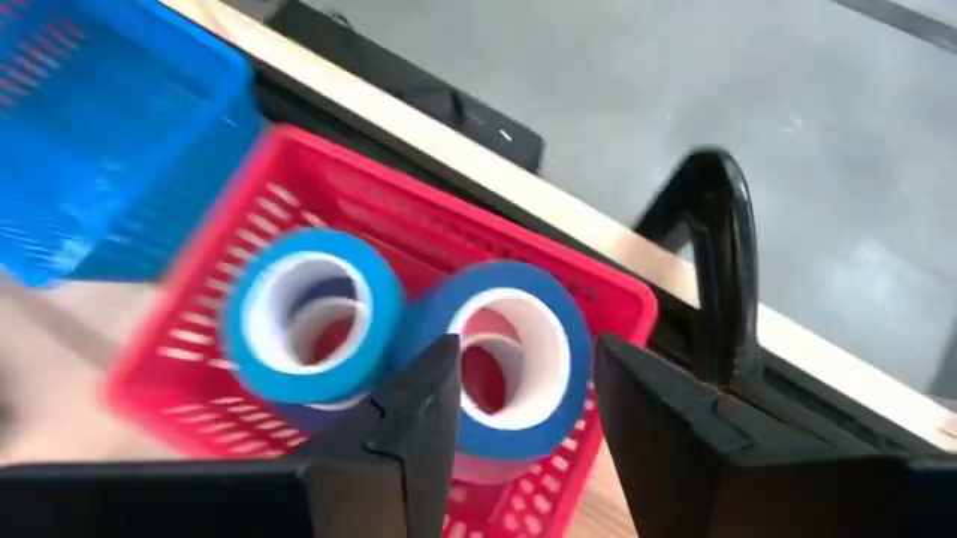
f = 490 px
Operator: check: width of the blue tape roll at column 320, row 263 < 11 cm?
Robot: Yes.
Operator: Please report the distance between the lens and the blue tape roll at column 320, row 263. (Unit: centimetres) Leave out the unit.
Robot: 17.0
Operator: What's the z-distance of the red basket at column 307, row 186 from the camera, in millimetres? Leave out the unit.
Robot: 194
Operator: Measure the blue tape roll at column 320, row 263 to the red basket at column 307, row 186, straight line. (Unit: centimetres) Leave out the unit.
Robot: 4.2
